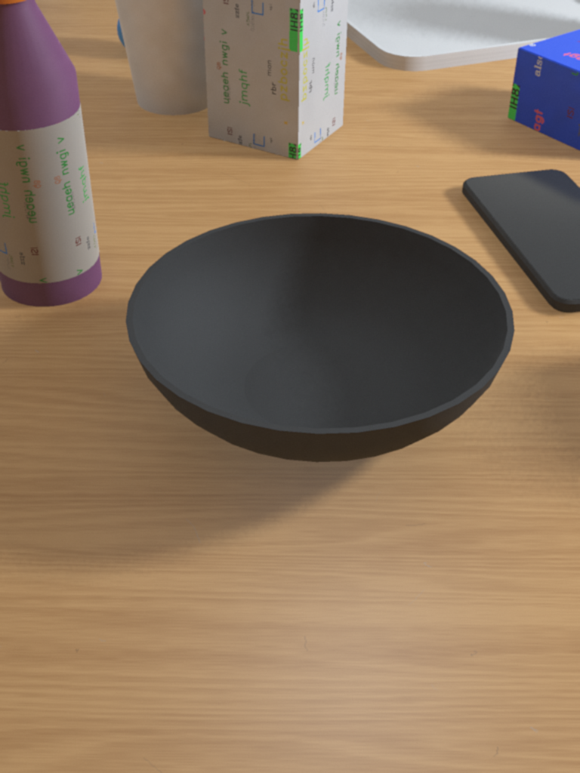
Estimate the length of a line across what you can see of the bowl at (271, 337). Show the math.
True size: about 16.6 cm
Edge pixels: (128, 337), (513, 337)
Size in pixels = 513 - 128 = 385 px
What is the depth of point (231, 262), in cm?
50.9
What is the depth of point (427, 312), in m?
0.498
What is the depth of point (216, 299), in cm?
50.3
